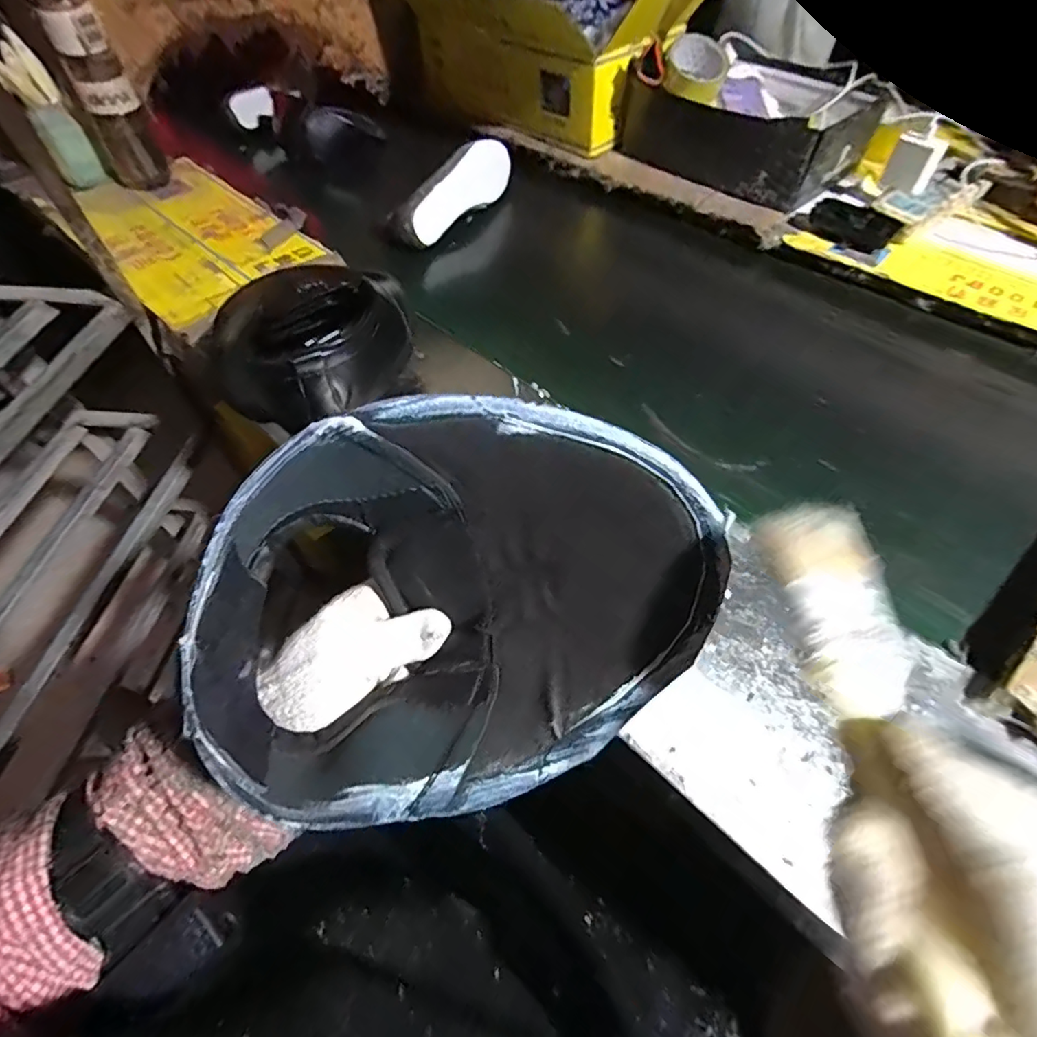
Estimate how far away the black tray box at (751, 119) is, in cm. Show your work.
Endpoints: (627, 75), (862, 156)
Real size ≈ 38.7 cm
Size in pixels = √((862 − 627)² + (156 − 75)²) = 249 px
Focal length ≈ 540 px
Distance = focal length × real size / size in pixels = 540 × 38.7 / 249 = 83.9 cm
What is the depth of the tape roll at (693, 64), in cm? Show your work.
Endpoints: (706, 36), (686, 99)
Real size ≈ 9.7 cm
Size in pixels = √((706 − 686)² + (99 − 36)²) = 66 px
Distance = focal length × real size / size in pixels = 540 × 9.7 / 66 = 79.4 cm
